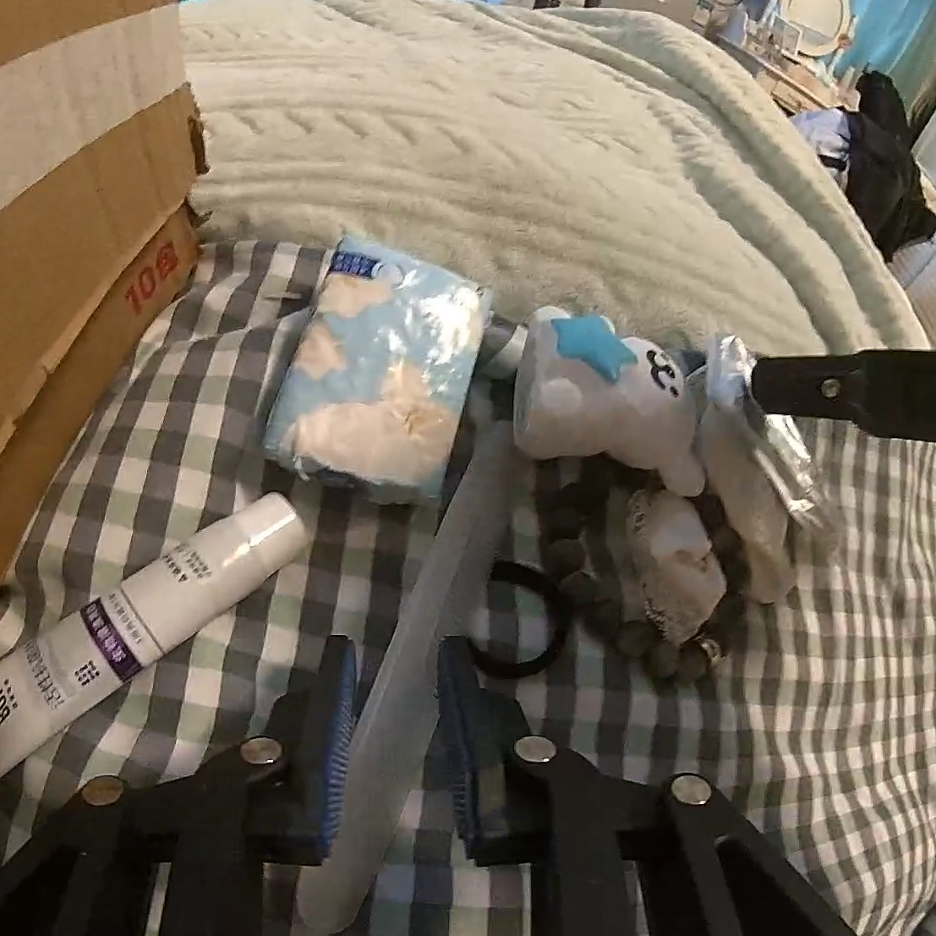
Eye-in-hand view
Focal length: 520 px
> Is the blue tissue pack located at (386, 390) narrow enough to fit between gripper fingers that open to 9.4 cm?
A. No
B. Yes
B.
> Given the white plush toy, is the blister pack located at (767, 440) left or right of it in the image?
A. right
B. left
A.
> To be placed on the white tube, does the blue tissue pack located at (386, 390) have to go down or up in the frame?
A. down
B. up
A.
